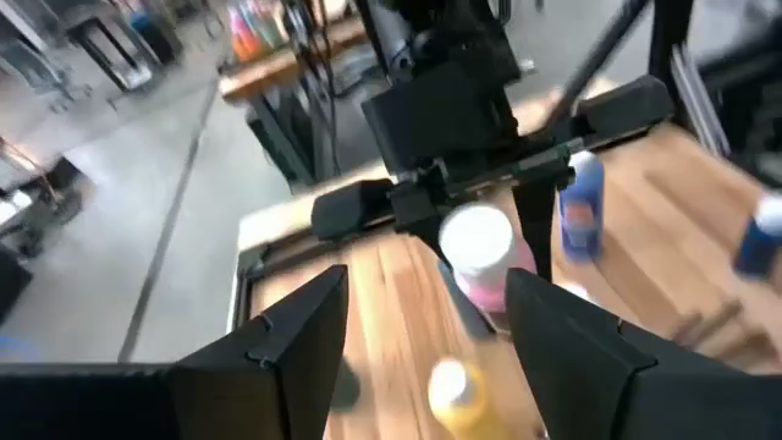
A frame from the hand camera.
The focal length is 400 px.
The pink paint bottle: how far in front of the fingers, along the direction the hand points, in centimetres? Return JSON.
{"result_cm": 5.5}

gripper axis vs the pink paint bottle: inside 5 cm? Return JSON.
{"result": true}

